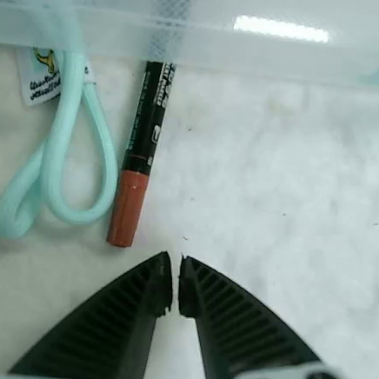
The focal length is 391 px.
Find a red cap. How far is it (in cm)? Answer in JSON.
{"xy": [128, 209], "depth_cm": 15.0}
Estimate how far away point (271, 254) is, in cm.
16.8
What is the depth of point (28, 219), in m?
0.143
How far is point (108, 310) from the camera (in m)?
0.106
